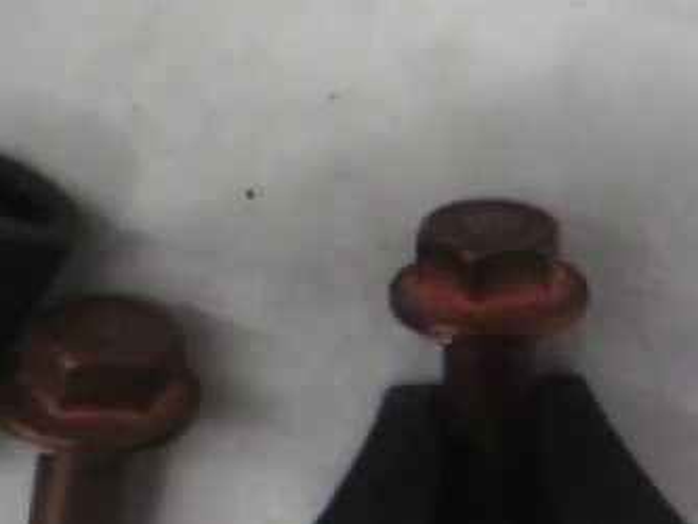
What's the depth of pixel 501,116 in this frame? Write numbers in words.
Eleven centimetres.
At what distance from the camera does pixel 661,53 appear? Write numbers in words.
Eleven centimetres.
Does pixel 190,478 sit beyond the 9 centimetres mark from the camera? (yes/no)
Yes.
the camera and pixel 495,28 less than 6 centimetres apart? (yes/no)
No.
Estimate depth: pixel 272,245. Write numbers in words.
Twelve centimetres.
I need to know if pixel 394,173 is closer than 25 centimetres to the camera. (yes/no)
Yes.
